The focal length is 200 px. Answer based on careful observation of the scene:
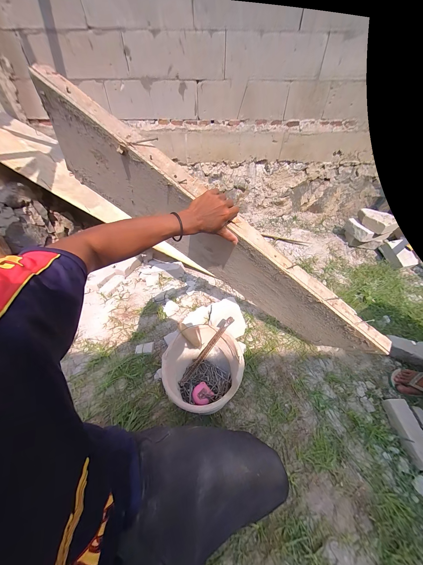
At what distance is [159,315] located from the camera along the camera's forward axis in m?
1.046

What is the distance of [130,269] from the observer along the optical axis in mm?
1331

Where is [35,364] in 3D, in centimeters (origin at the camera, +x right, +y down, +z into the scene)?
(-17.1, 8.0, 19.5)

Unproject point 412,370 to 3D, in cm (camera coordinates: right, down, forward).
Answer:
(86.4, 38.0, 86.7)

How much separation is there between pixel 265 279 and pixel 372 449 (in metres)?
0.699

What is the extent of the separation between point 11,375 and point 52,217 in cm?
188.2

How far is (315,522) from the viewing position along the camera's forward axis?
1.805ft

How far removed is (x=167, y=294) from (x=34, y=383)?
3.042ft

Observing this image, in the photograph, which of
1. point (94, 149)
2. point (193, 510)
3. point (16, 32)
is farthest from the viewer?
point (16, 32)

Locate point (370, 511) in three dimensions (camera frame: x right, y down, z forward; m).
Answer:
(0.455, 0.655, 0.576)

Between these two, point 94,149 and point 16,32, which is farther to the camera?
point 16,32

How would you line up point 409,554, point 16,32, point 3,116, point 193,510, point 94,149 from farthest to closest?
point 3,116
point 16,32
point 409,554
point 94,149
point 193,510

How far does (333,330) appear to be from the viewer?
661 mm

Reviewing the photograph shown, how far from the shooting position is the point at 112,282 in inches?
48.19

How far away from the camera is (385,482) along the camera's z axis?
2.072 feet

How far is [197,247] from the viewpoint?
649 mm

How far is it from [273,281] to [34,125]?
1914 mm

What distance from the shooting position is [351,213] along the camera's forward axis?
183.1cm

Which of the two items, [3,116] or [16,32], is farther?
[3,116]

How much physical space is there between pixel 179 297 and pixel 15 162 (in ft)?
3.800

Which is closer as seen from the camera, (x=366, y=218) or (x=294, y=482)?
(x=294, y=482)

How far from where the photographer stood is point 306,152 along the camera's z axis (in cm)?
155.4

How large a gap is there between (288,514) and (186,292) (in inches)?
36.24
